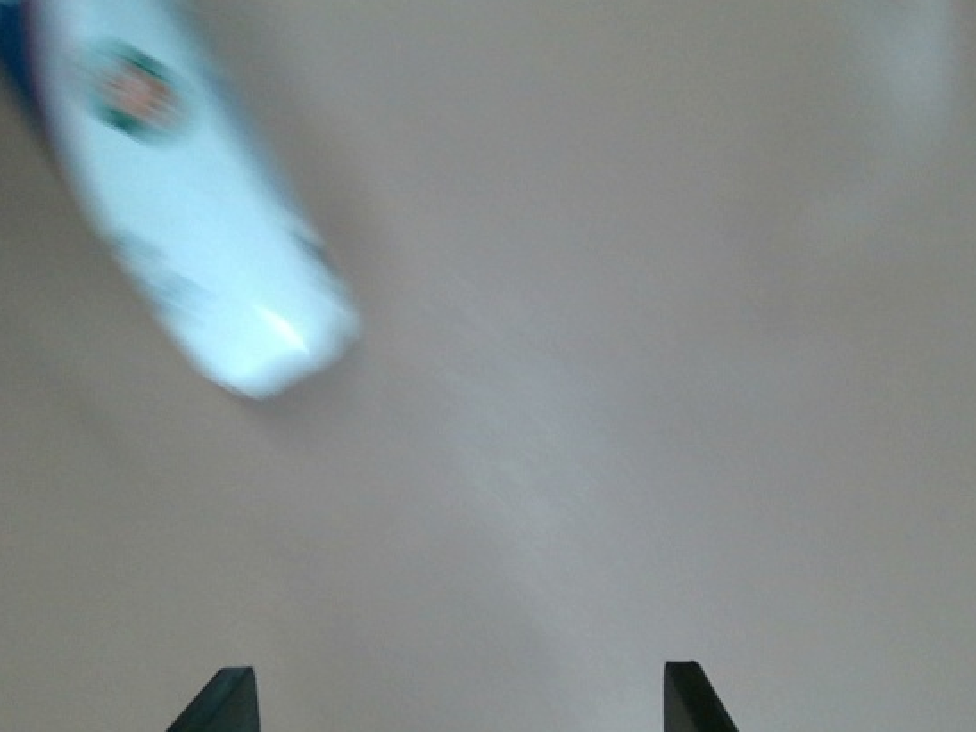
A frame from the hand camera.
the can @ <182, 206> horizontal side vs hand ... Left
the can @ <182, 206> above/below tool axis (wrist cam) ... Up 13.5 centimeters
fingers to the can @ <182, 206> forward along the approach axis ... 14.0 centimeters
